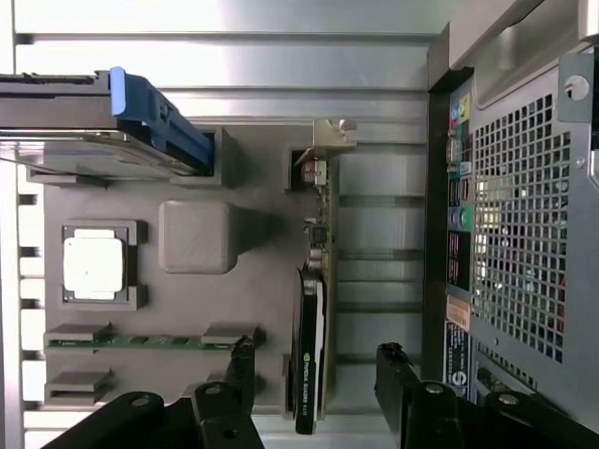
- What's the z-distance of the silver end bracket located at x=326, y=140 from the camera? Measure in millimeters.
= 170
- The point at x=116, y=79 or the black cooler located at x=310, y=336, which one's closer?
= point at x=116, y=79
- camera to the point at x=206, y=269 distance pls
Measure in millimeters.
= 152
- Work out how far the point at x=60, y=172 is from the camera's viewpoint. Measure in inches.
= 9.8
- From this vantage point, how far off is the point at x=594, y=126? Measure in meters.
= 0.141
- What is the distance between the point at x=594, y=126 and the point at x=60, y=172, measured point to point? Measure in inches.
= 10.9
